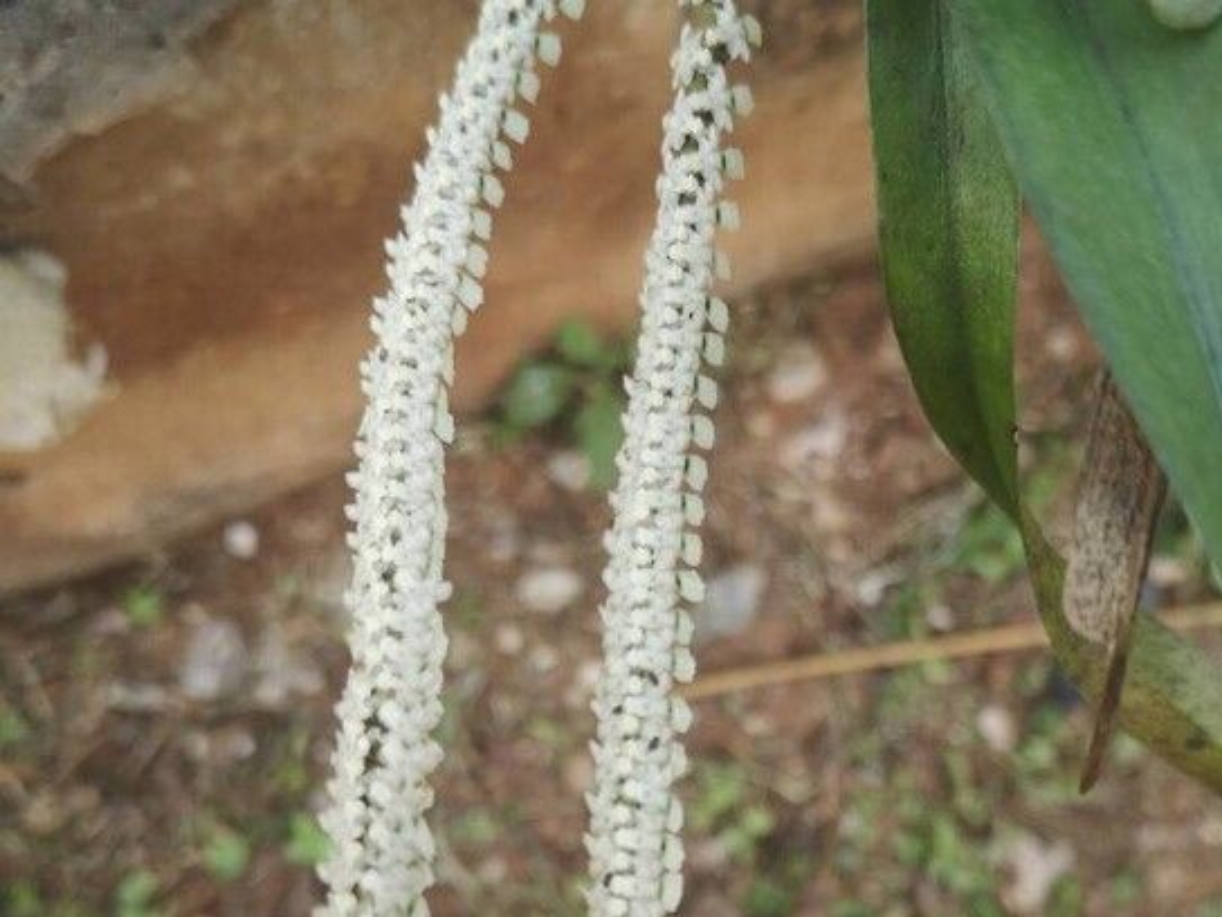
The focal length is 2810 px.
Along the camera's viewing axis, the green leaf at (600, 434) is one thousand twenty-eight millimetres out.
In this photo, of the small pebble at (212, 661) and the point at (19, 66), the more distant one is the small pebble at (212, 661).
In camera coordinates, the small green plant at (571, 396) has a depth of one thousand fifty-one millimetres.
